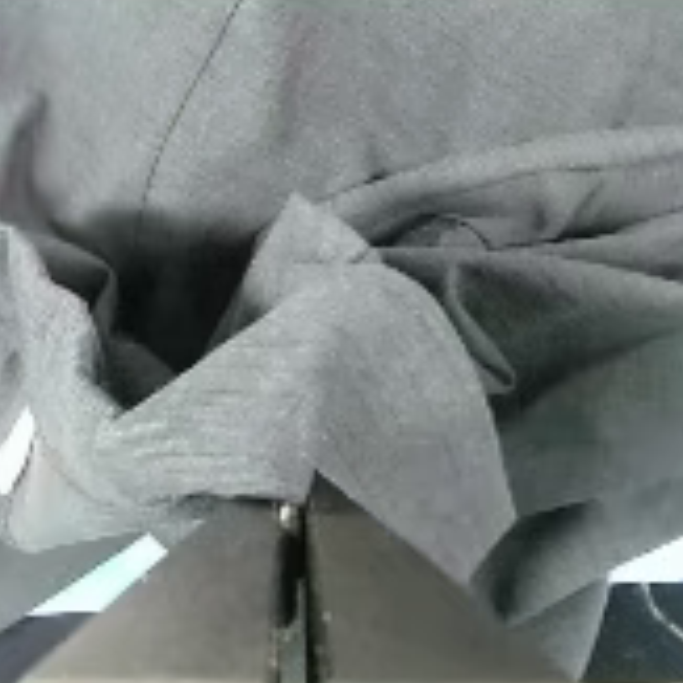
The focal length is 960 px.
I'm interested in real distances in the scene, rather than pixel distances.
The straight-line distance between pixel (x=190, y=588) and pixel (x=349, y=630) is 2.2cm.
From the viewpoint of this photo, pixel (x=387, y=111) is 26.9cm away.
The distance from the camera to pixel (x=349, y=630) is 10.7cm.
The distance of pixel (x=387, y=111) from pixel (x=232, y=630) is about 19.0cm.
